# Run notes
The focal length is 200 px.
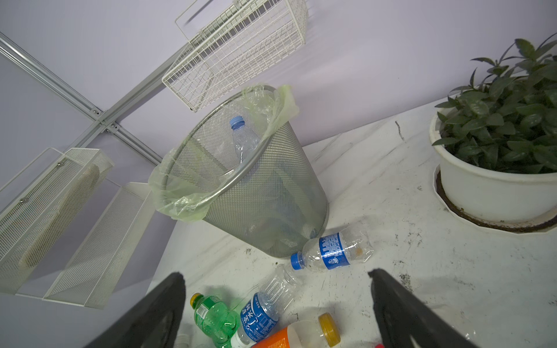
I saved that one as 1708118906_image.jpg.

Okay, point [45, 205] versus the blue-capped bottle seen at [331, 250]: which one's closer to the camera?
The blue-capped bottle seen at [331, 250]
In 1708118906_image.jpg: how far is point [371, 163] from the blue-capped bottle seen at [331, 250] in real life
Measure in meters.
0.238 m
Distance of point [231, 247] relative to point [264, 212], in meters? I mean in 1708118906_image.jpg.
0.313 m
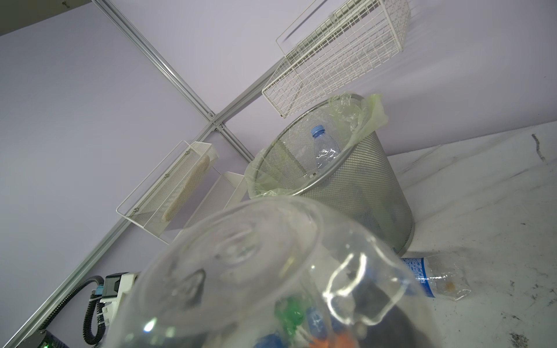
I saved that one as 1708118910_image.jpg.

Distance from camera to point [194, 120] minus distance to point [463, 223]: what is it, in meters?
0.469 m
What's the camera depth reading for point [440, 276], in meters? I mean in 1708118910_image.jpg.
0.335 m
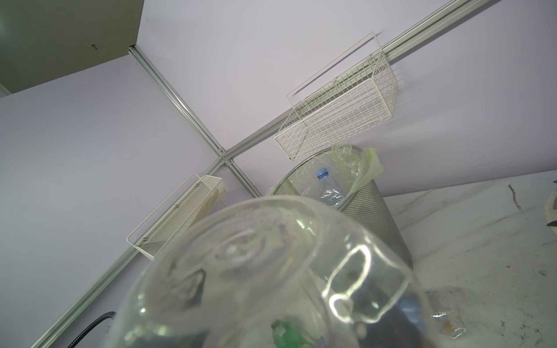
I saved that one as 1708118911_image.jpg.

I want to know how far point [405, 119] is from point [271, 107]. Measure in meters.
0.392 m
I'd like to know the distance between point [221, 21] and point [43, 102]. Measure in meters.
0.588 m
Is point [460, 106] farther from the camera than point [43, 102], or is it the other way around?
Point [43, 102]
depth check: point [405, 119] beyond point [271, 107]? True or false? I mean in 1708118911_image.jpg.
False
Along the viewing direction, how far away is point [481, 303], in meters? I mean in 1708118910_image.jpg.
0.293 m
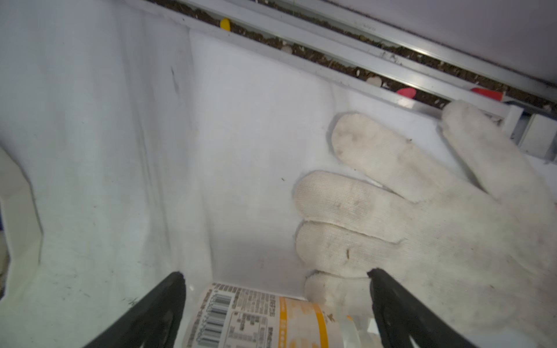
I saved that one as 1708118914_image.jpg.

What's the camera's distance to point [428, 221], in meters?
0.132 m
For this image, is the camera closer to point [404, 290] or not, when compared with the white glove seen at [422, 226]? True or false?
True
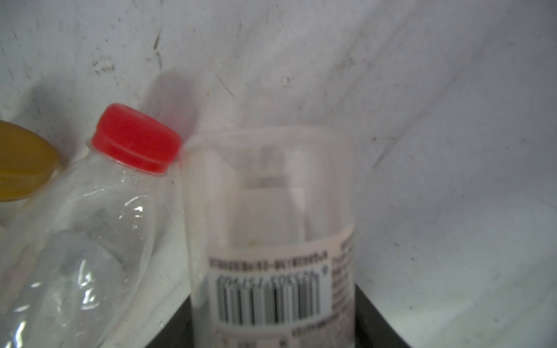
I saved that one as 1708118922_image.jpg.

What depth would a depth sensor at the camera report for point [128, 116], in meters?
0.079 m
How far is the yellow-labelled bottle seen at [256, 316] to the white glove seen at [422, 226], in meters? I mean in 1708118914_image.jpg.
0.120 m
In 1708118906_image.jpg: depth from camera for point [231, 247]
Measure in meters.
0.568 m
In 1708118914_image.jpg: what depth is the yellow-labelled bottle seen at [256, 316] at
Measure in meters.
0.108 m
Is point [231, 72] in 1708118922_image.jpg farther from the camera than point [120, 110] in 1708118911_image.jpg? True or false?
False
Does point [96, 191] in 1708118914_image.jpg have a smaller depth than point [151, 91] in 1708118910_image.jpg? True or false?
True
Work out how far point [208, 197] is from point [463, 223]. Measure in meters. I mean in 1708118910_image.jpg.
0.763 m
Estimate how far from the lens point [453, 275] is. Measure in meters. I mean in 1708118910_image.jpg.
0.329 m
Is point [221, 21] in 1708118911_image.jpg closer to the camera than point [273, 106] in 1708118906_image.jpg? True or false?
False
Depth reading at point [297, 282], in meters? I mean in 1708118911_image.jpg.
0.162 m
